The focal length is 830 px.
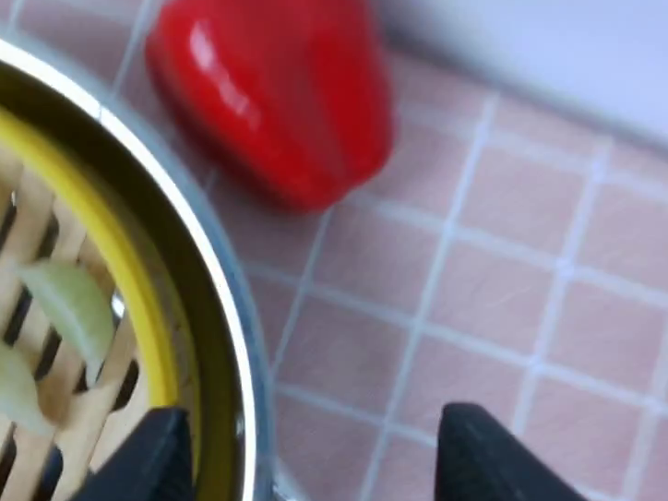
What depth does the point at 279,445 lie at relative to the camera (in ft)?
1.048

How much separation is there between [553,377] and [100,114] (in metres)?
0.200

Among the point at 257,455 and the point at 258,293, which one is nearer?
the point at 257,455

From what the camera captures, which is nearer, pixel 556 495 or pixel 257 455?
pixel 556 495

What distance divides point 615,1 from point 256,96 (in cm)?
11.6

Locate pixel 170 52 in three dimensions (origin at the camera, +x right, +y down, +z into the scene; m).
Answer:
(-0.053, -0.064, 0.267)

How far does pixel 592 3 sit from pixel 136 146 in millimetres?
152

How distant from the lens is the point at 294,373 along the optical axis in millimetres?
323

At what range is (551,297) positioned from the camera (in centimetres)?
33.6

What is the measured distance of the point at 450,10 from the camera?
0.308 metres

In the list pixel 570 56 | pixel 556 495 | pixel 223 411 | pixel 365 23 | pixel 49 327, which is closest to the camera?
pixel 556 495

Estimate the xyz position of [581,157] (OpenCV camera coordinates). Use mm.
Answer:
(99, -37, 342)

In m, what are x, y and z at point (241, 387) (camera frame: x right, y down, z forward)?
(-0.027, 0.040, 0.244)

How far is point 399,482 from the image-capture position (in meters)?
0.323

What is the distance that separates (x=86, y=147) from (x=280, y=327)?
0.365ft

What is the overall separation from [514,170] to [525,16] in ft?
0.217

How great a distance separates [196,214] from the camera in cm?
24.3

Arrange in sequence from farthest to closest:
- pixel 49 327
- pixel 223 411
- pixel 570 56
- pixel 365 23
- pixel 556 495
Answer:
pixel 570 56, pixel 365 23, pixel 223 411, pixel 49 327, pixel 556 495

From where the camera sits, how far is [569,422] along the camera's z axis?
332 mm

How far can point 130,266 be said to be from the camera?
225mm

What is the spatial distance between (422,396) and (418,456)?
23 mm

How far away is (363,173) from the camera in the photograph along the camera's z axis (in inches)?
11.57

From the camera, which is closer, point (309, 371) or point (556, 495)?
point (556, 495)
